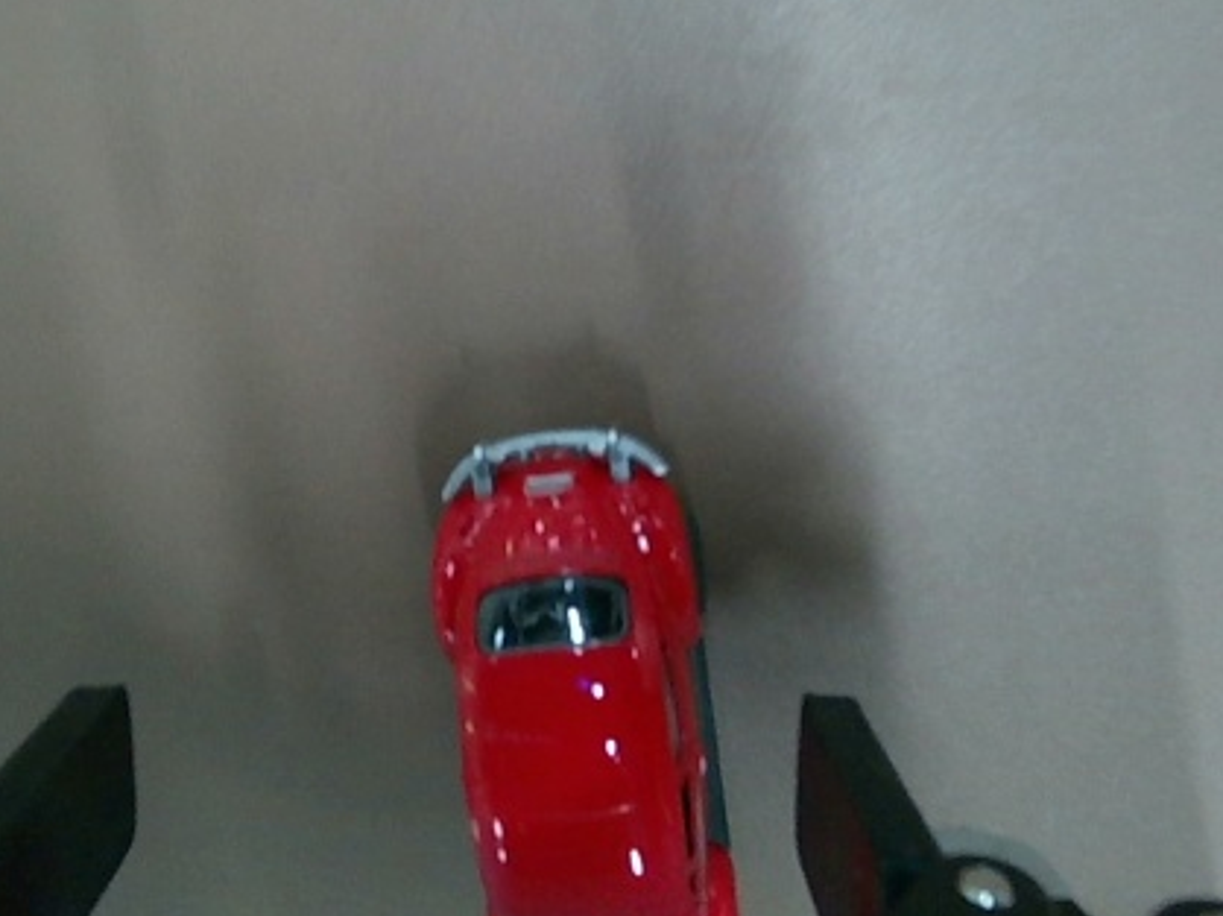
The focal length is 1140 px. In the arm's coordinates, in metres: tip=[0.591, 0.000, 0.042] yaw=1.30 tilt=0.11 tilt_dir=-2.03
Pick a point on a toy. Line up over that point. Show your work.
Toy: pixel (566, 577)
Going straight down, the gripper lands at: (477, 724)
Gap right in the picture ~ 0.014 m
Gap up in the picture ~ 0.021 m
Picture right, in the arm's axes = (cos(yaw), sin(yaw)) = (cos(1.30), sin(1.30)) = (0.267, 0.964)
Picture up, in the arm's axes = (-sin(yaw), cos(yaw)) = (-0.964, 0.267)
Move = gap right * picture right + gap up * picture up = 0.014 * (0.267, 0.964) + 0.021 * (-0.964, 0.267) = (-0.017, 0.019) m
New position = tip + move = (0.591, 0.000) + (-0.017, 0.019) = (0.574, 0.019) m
Length of the move = sqrt((-0.017)**2 + 0.019**2) = 0.025 m
Lined up before the move (within 0.02 m)? 0.025 >= 0.02, so no
